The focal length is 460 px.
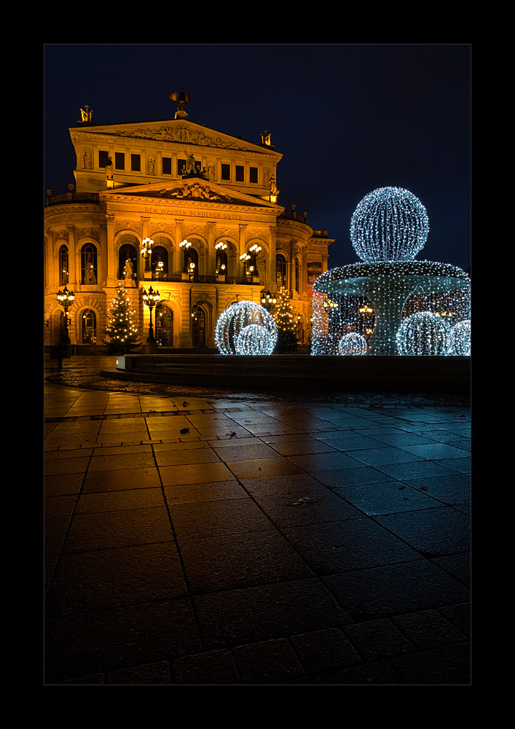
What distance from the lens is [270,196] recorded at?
4897 centimetres

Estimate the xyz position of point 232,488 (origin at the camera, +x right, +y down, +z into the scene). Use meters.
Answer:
(-0.20, 1.02, 3.78)

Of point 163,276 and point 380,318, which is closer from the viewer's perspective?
point 380,318

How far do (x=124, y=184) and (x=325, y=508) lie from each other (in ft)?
160

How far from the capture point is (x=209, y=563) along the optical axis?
247 centimetres

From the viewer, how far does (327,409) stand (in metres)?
8.16

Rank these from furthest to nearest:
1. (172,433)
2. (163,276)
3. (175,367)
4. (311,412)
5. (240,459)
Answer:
(163,276) > (175,367) > (311,412) > (172,433) > (240,459)

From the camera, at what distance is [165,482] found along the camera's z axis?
3947 mm

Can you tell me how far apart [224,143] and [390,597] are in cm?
5466

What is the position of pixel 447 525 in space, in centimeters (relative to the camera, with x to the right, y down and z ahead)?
(122, 104, 296)

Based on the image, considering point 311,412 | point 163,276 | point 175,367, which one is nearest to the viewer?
point 311,412

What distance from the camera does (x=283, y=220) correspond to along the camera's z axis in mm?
49969

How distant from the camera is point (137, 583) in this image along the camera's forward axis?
228 cm

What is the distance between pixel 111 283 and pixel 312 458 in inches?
1615

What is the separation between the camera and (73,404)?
9.14m

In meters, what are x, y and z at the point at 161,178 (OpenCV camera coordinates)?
(-10.06, -19.48, 48.16)

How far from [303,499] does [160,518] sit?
3.49ft

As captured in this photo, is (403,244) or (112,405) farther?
(403,244)

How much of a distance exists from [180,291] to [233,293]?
511 centimetres

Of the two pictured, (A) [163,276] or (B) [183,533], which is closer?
(B) [183,533]

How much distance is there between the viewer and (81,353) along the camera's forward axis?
3844cm

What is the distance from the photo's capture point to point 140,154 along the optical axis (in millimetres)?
47594

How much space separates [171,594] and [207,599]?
184 mm
